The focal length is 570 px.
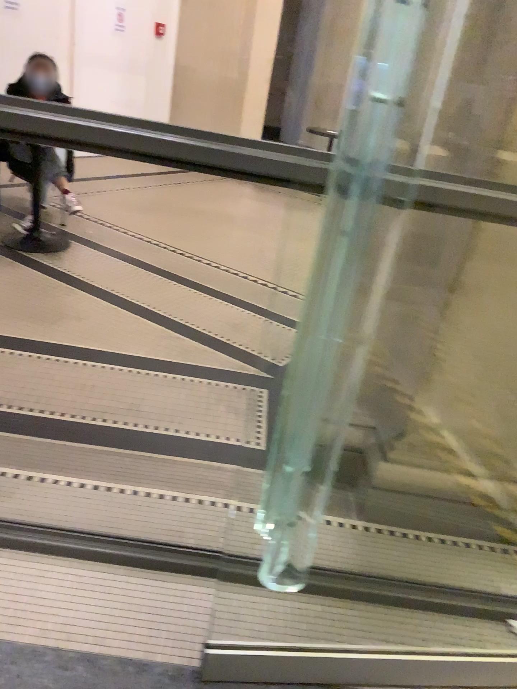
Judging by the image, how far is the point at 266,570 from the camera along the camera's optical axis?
131cm

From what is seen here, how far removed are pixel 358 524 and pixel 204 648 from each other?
77 cm

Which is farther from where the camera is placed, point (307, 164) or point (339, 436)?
point (307, 164)

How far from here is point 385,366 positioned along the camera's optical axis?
6.62 ft

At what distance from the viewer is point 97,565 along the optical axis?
5.17 ft

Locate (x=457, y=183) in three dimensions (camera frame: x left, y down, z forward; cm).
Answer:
(-41, -32, 117)

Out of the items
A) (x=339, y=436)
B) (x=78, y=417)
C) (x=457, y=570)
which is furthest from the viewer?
(x=457, y=570)

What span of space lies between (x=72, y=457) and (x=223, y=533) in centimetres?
54

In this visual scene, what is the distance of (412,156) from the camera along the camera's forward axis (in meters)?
1.26

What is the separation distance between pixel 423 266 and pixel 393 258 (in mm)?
98

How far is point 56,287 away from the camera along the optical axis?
1.33 meters

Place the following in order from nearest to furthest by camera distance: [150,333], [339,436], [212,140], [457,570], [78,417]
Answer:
[339,436], [212,140], [150,333], [78,417], [457,570]

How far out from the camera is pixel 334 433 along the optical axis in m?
1.05

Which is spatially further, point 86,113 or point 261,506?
point 261,506

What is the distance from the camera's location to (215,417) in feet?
4.66

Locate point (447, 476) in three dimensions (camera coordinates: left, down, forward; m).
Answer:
(-0.63, 0.47, 1.91)

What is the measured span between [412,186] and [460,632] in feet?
4.02

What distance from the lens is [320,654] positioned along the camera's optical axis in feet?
4.38

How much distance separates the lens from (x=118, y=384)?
1.40 metres

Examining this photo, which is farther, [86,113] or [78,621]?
[78,621]

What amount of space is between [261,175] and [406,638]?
1241mm

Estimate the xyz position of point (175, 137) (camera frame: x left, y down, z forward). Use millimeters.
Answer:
(164, -398, 1138)

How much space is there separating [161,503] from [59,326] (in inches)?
30.6
